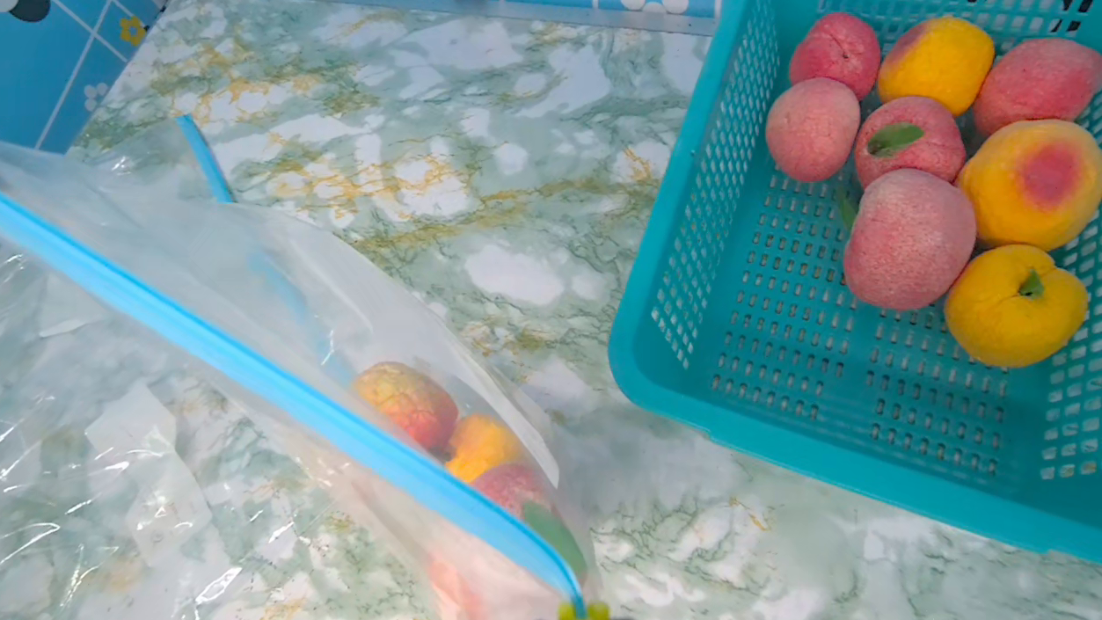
- Jaw opening for the pink peach at (x=817, y=112)? (Unit: cm) No need to be exact. Reply in plain English.
- Around 6 centimeters across.
- Which is farther from the spot the photo was taken from, the teal basket at (x=1086, y=453) or the pink peach at (x=817, y=112)? Reply in plain English.
- The pink peach is farther.
